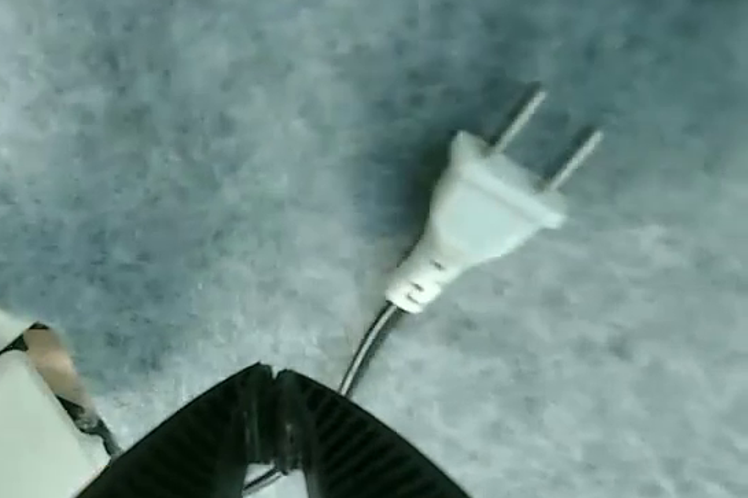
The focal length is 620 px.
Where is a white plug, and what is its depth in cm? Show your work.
Location: (490, 205)
Opposite edges: (438, 183), (538, 228)
Size in the image = √((538 - 438)² + (228 - 183)²) = 110 px
True size ≈ 2.2 cm
Depth = focal length × true size / size in the image = 620 × 2.2 / 110 = 12.4 cm
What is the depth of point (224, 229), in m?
0.14
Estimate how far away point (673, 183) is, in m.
0.12
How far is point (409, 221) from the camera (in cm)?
13.2
